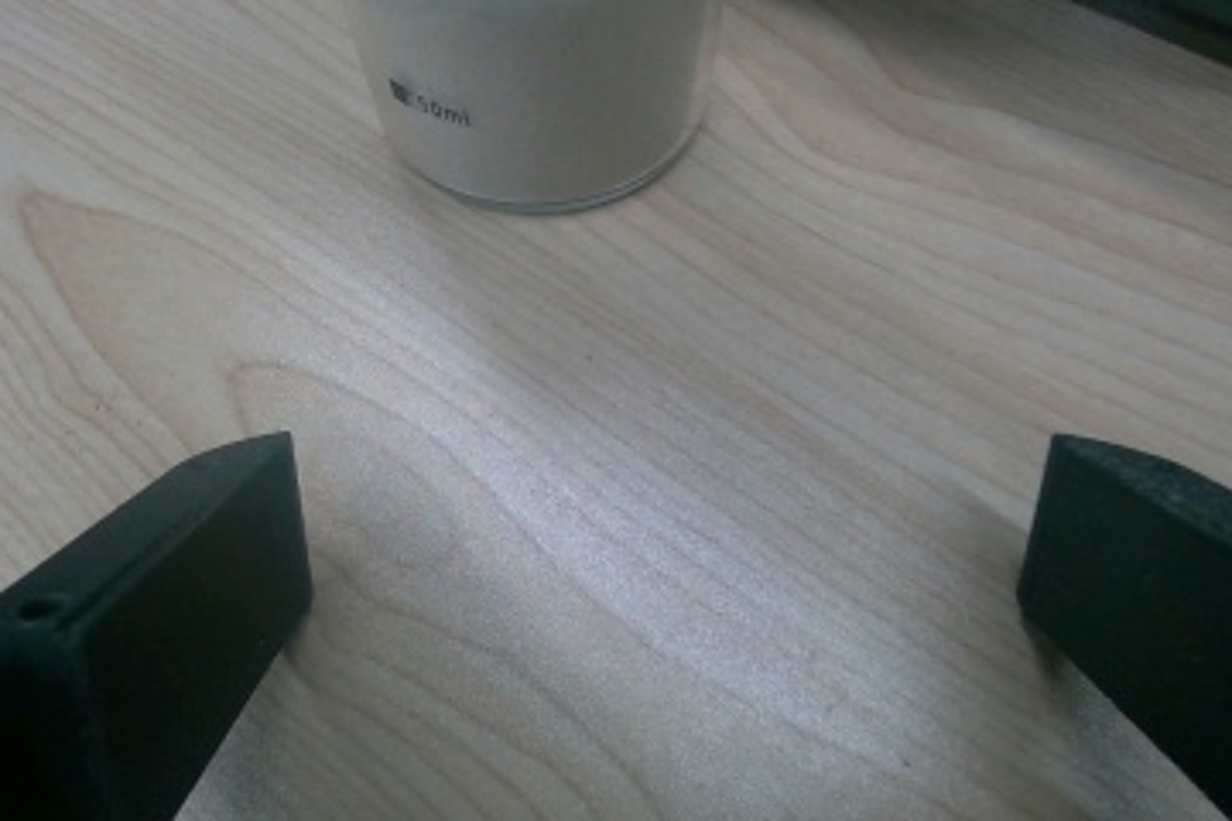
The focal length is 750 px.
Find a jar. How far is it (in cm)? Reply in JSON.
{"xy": [535, 94], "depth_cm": 9.4}
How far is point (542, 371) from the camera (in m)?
0.10
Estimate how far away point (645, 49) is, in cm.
9.3
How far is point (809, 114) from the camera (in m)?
0.12
